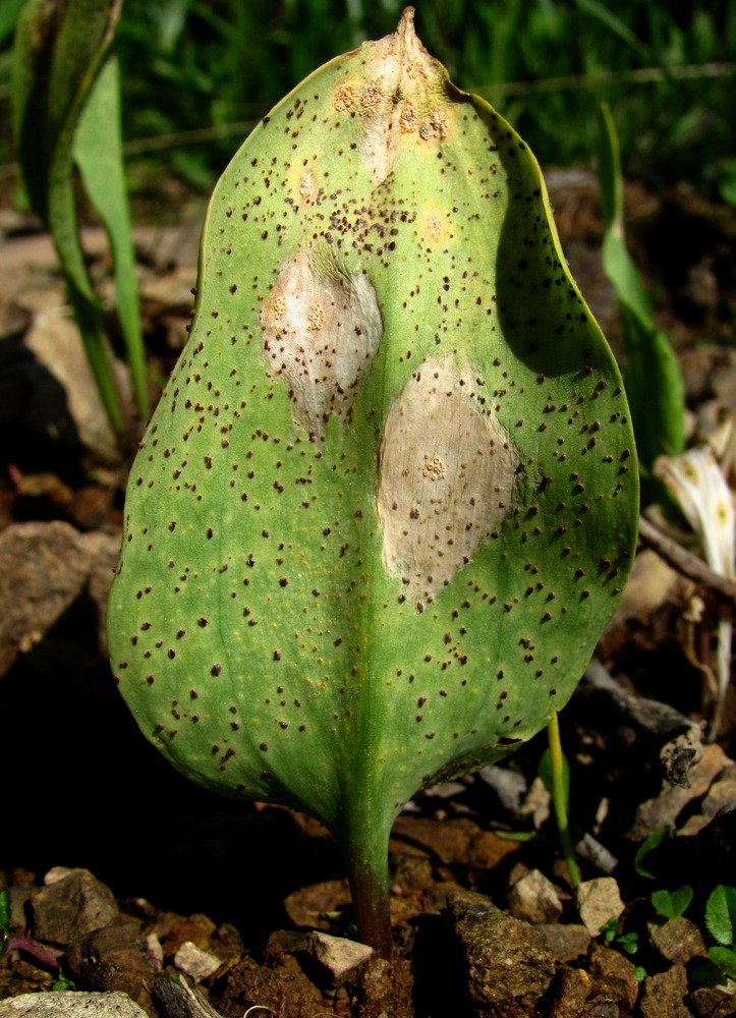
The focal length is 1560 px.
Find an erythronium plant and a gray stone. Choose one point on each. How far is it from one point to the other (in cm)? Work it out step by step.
Erythronium plant: at (372, 464), depth ≈ 19.2 cm
Gray stone: at (499, 951), depth ≈ 19.9 cm
Difference across the image ≈ 6.4 cm
Depth difference = 19.9 - 19.2 = 0.7 cm
Straight-line distance = sqrt(difference across the image^2 + depth difference^2) = sqrt(6.4^2 + 0.7^2) = 6.4 cm
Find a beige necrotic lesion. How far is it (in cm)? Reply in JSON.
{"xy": [441, 478], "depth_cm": 19.3}
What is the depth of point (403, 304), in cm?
18.9
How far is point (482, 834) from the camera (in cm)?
23.9
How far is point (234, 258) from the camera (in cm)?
19.2
